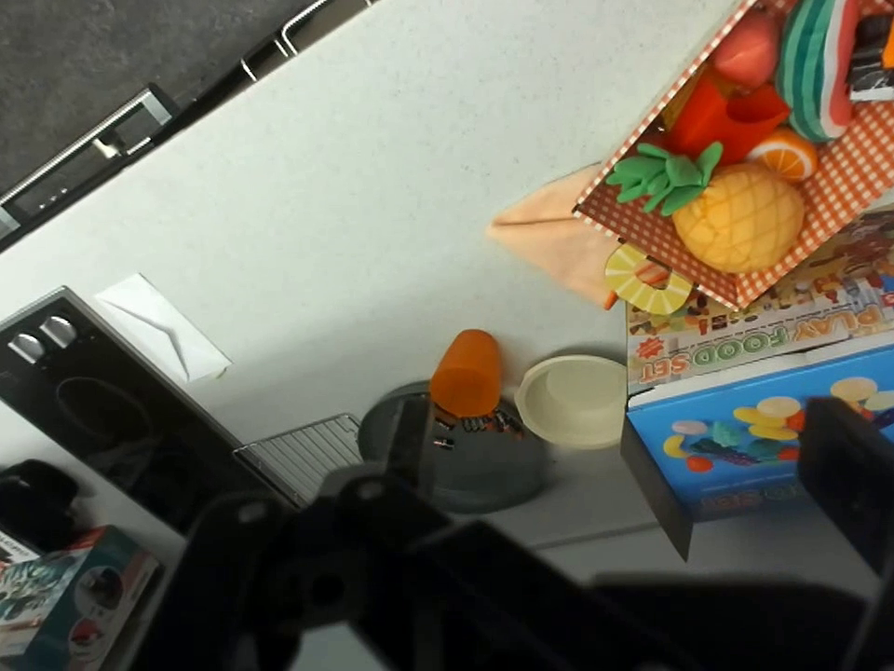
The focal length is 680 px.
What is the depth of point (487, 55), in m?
0.594
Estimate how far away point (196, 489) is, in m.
1.139
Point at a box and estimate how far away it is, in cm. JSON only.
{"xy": [813, 373], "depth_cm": 53.2}
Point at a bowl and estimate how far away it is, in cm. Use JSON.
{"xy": [574, 400], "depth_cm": 83.9}
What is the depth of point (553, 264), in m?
0.702
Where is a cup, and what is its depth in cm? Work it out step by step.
Location: (468, 373)
Edges: (461, 418), (473, 329)
Apparent size = √((473 - 461)² + (418 - 329)²) = 90 px
Actual size ≈ 10.4 cm
Distance from the camera = focal length · actual size / apparent size = 680 · 10.4 / 90 = 78.6 cm
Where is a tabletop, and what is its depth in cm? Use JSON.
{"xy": [346, 232], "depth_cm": 74.5}
